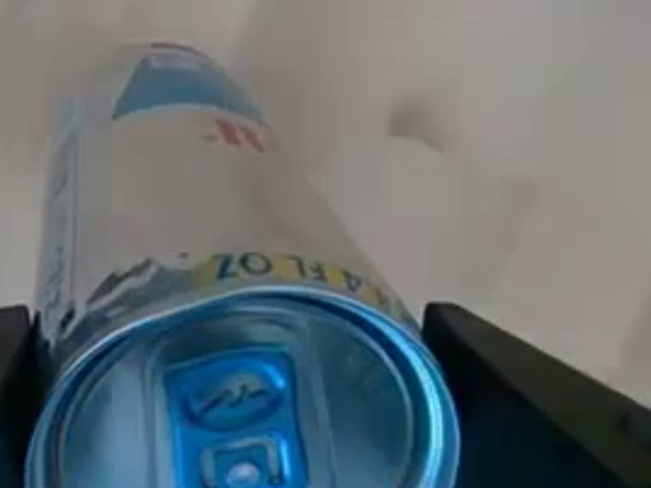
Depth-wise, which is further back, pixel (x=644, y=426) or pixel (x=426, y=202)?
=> Pixel (x=426, y=202).
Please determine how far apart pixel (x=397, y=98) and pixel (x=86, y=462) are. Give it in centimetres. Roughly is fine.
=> 17 cm.
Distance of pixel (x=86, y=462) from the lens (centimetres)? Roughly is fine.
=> 9 cm.
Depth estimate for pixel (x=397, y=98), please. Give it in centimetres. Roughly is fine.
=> 23 cm.
